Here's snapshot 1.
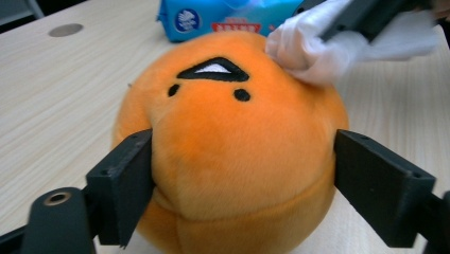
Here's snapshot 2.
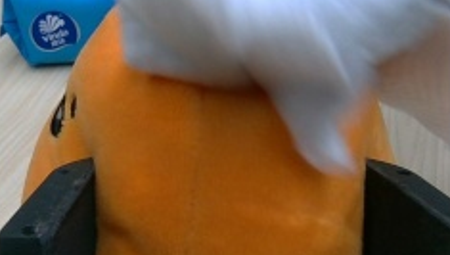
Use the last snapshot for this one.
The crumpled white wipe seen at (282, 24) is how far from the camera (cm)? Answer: Approx. 6.9cm
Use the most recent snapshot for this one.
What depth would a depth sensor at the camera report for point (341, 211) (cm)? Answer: Approx. 8.1cm
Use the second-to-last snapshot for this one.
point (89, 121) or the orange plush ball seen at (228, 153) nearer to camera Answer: The orange plush ball seen at (228, 153)
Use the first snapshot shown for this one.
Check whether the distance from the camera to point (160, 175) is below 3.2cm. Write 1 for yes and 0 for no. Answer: 0
